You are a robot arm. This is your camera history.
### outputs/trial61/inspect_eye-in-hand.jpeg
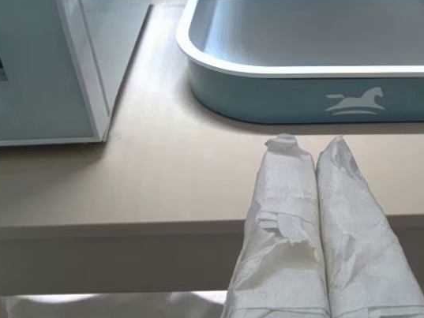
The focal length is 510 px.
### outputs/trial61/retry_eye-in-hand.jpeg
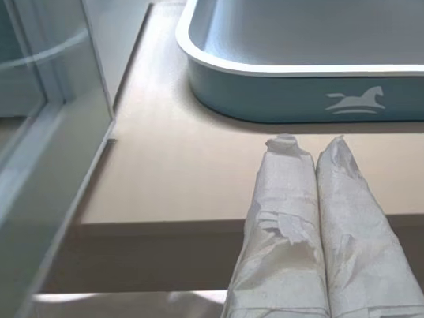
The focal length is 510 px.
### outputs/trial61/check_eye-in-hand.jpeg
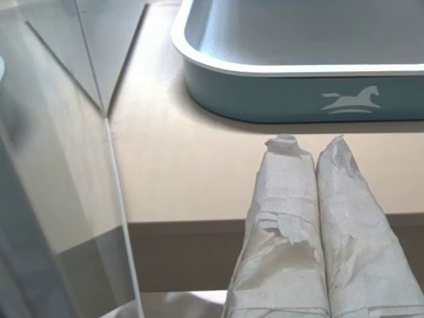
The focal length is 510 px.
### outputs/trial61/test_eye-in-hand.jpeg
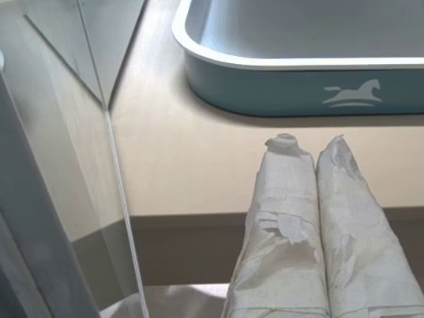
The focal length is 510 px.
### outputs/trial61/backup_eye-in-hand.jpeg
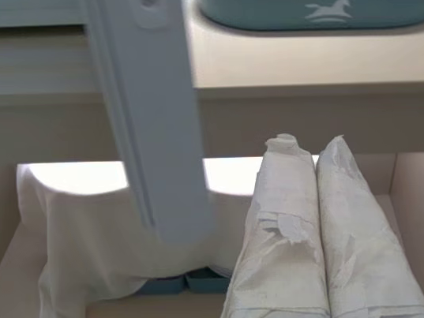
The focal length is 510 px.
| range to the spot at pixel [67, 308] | 926mm |
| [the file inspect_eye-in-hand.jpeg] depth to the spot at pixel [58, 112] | 468mm |
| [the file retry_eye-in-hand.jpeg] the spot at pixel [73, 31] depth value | 437mm |
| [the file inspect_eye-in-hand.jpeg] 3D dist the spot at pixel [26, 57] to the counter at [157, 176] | 141mm |
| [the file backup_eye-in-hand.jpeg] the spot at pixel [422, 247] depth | 864mm |
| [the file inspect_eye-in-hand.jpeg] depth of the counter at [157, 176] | 460mm |
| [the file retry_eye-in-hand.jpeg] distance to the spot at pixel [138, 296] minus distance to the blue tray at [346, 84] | 212mm |
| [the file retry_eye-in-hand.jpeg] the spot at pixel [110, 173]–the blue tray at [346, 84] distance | 229mm |
